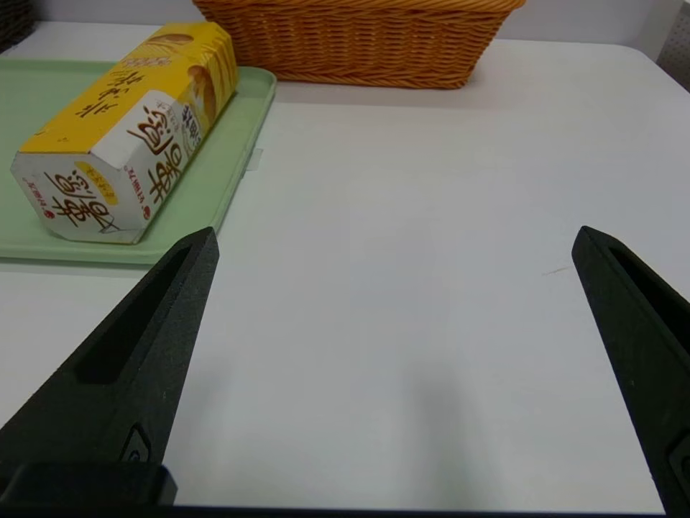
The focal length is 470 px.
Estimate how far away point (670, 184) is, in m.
0.34
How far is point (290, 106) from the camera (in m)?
0.41
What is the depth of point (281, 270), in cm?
26.4
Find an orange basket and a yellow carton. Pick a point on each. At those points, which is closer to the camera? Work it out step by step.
Orange basket: at (409, 44), depth ~ 40.9 cm
Yellow carton: at (99, 164), depth ~ 23.2 cm
Depths: 23.2 < 40.9
Closer: yellow carton
